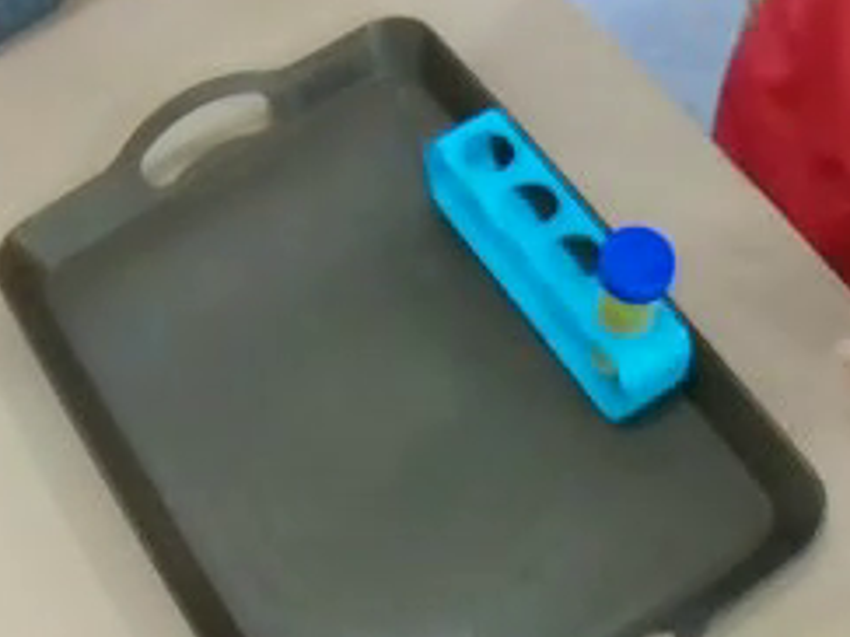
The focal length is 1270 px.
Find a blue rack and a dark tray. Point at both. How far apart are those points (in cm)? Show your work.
Blue rack: pixel (494, 183), depth ≈ 63.2 cm
Dark tray: pixel (407, 540), depth ≈ 61.5 cm
Difference across the image ≈ 18.1 cm
Depth difference = 63.2 − 61.5 = 1.7 cm
Distance = √(difference across the image² + depth difference²) = √(18.1² + 1.7²) = 18.2 cm
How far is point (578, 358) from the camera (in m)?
0.622
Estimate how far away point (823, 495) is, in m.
0.580
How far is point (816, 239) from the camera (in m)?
0.773
